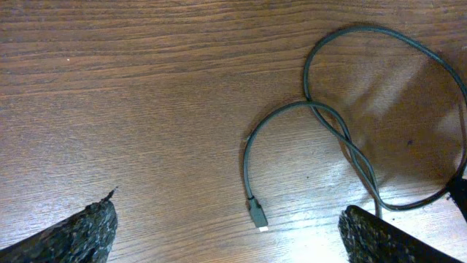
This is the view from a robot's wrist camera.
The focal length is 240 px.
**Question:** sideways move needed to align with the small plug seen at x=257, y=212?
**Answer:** Right 0.9 in

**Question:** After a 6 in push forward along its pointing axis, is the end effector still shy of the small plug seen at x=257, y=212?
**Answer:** No

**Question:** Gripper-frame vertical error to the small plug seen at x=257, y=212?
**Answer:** Down 3.7 in

